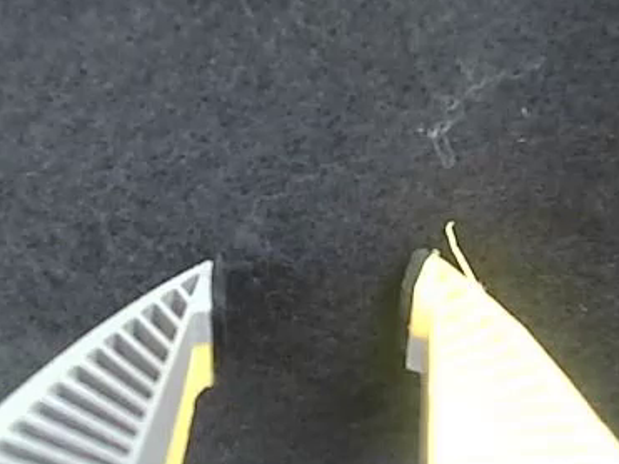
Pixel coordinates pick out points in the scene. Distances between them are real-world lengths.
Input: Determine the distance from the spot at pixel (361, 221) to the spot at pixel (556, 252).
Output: A straight line from the spot at pixel (361, 221) to the spot at pixel (556, 252) would be 3.5 cm long.
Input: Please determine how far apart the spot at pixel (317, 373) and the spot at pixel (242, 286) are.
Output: Between the spot at pixel (317, 373) and the spot at pixel (242, 286), the distance is 2.3 cm.
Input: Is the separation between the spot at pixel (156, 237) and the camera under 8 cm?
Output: no
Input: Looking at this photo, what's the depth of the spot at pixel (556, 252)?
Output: Looking through the camera, the spot at pixel (556, 252) is about 13.6 cm away.
